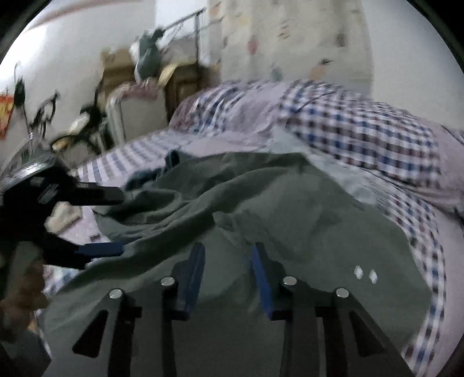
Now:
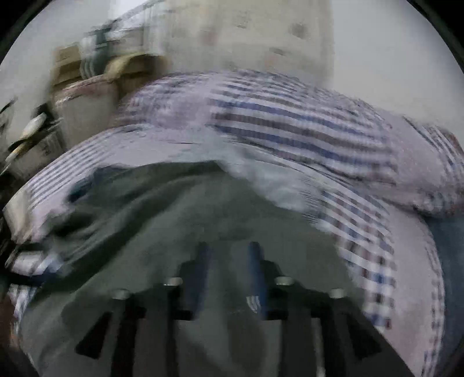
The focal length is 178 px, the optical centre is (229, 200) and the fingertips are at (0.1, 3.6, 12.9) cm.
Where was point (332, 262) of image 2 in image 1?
[402, 252]
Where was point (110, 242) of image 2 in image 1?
[192, 221]
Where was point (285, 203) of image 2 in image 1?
[360, 197]
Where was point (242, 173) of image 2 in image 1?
[323, 168]
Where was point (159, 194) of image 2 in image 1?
[248, 178]
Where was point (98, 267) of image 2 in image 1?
[177, 248]
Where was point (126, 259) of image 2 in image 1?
[212, 240]
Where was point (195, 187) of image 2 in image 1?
[283, 176]
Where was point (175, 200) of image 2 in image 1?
[264, 185]
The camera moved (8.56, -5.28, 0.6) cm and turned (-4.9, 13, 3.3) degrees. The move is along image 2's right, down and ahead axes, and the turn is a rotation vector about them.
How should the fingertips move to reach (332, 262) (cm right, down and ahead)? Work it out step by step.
In image 1: (402, 252)
Lens distortion: too large to triangulate
Estimated depth ≈ 24.3 cm
Right of the camera ≈ 16.9 cm
Down from the camera ≈ 10.2 cm
From the fingertips = (right, down, depth) − fingertips = (16.9, 10.2, 24.3) − (0.1, 3.6, 12.9) = (16.8, 6.6, 11.4) cm
If I closed now, would that point be between the fingertips? no
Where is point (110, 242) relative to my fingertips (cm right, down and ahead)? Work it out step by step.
In image 1: (192, 221)
Lens distortion: too large to triangulate
Estimated depth ≈ 23.7 cm
Right of the camera ≈ -19.2 cm
Down from the camera ≈ 6.7 cm
From the fingertips = (right, down, depth) − fingertips = (-19.2, 6.7, 23.7) − (0.1, 3.6, 12.9) = (-19.3, 3.1, 10.8) cm
If I closed now, would that point be between the fingertips? no
